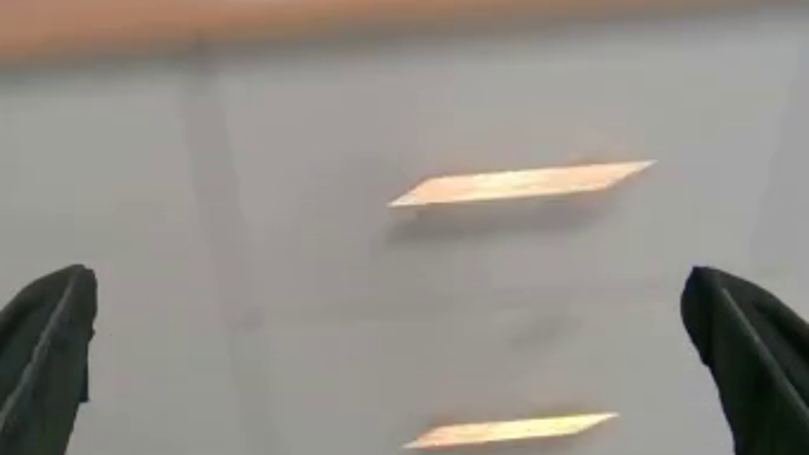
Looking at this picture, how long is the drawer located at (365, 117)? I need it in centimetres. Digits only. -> 36.9
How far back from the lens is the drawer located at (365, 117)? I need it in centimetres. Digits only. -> 50.7
